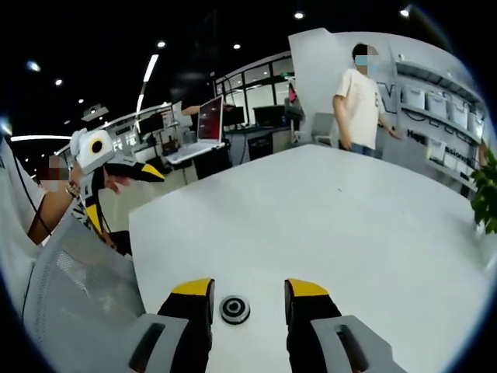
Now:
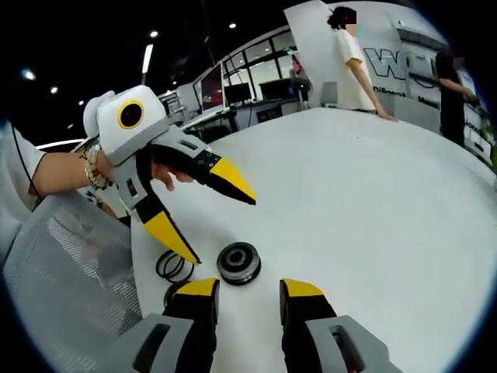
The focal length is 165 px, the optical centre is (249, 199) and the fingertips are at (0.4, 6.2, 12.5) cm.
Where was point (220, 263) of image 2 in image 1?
[221, 308]
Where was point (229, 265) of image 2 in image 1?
[228, 311]
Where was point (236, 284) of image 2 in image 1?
[232, 323]
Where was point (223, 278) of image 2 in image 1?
[223, 318]
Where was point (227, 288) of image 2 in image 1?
[226, 326]
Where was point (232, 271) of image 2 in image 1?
[231, 316]
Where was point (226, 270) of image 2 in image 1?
[226, 314]
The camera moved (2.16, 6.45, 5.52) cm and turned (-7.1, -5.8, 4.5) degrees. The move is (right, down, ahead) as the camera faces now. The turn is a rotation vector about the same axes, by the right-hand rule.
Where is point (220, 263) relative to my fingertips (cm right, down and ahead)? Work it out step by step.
Same point in image 1: (221, 308)
Lens distortion: too large to triangulate
Depth ≈ 14.9 cm
Right of the camera ≈ -2.9 cm
Down from the camera ≈ 6.1 cm
Offset = (right, down, depth) − fingertips = (-2.9, 6.1, 14.9) − (0.4, 6.2, 12.5) = (-3.3, -0.1, 2.4) cm
Would the fingertips close on that exact spot? no
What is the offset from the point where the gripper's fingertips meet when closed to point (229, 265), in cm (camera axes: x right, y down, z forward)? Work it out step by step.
Same point in image 1: (228, 311)
Lens distortion: too large to triangulate
Depth ≈ 14.3 cm
Right of the camera ≈ -1.9 cm
Down from the camera ≈ 6.0 cm
Offset = (right, down, depth) − fingertips = (-1.9, 6.0, 14.3) − (0.4, 6.2, 12.5) = (-2.3, -0.2, 1.8) cm
Would the fingertips close on that exact spot? no
